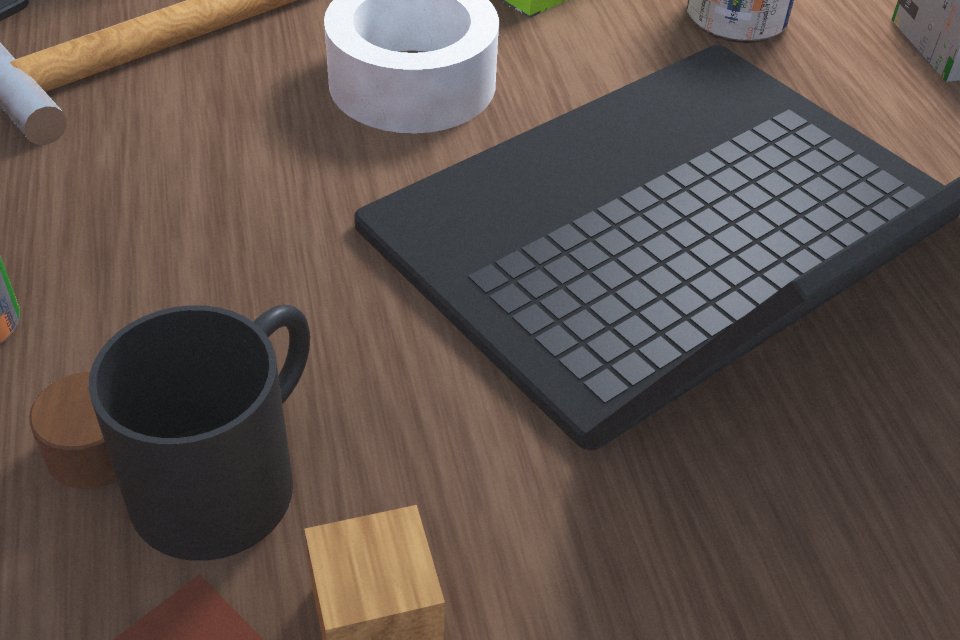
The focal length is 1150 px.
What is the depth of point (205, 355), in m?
0.523
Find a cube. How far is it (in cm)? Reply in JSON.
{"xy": [375, 578], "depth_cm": 45.6}
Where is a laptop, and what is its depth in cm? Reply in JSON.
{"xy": [653, 236], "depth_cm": 65.5}
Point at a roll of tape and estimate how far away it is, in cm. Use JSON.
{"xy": [411, 78], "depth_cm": 70.3}
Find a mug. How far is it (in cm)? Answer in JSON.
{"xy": [193, 395], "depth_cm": 54.1}
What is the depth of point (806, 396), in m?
0.592
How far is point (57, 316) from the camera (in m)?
0.612
